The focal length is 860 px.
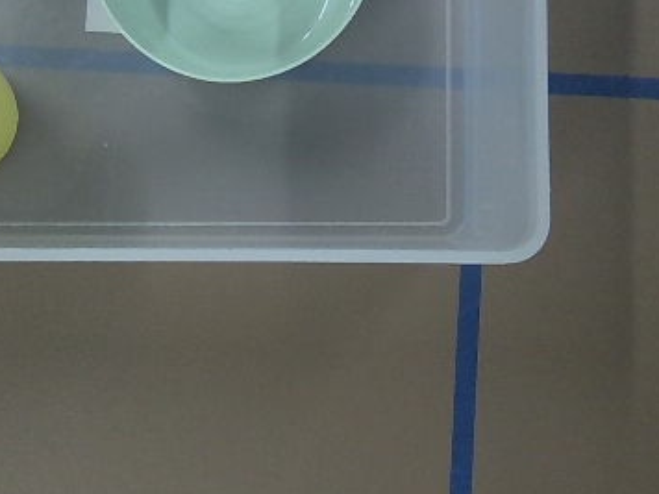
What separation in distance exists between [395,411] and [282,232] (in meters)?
0.10

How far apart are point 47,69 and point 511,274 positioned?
0.23m

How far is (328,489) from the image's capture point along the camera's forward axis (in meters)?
0.39

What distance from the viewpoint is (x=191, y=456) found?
39.0 cm

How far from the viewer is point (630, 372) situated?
39.9 cm

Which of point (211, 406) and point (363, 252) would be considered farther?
point (211, 406)

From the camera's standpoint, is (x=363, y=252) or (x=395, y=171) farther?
(x=395, y=171)

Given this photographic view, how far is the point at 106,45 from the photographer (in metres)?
0.39

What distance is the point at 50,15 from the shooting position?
0.39 metres

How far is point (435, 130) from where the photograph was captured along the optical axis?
1.302 feet

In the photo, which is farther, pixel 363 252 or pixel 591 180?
pixel 591 180

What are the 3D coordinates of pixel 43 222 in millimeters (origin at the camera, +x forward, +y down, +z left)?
(388, -11, 131)

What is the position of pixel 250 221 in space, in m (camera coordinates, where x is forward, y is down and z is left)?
(0.392, -0.012, 0.036)

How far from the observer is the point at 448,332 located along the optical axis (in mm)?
396

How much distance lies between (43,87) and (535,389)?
26.4cm

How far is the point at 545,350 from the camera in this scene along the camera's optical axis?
0.40m

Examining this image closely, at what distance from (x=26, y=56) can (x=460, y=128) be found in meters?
0.20

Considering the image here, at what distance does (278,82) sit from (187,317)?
0.379ft

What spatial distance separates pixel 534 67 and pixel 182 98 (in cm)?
16.4

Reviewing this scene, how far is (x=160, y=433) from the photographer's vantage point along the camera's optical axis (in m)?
0.39

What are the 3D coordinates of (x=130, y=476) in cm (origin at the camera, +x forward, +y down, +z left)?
(38.8, 10.4, 9.0)
